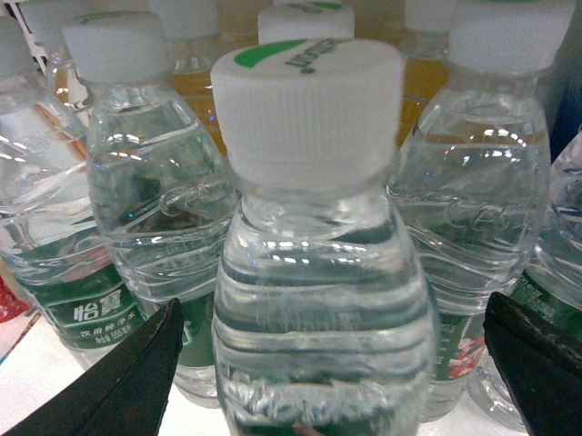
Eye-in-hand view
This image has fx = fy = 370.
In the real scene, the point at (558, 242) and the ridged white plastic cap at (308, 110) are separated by 14.0 centimetres, point to point.
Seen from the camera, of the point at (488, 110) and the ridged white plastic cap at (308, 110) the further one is the point at (488, 110).
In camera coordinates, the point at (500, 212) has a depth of 12.2 centimetres.
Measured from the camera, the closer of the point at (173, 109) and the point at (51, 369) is the point at (173, 109).
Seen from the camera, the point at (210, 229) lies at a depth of 15.6 centimetres.
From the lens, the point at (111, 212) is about 14.3 centimetres away.
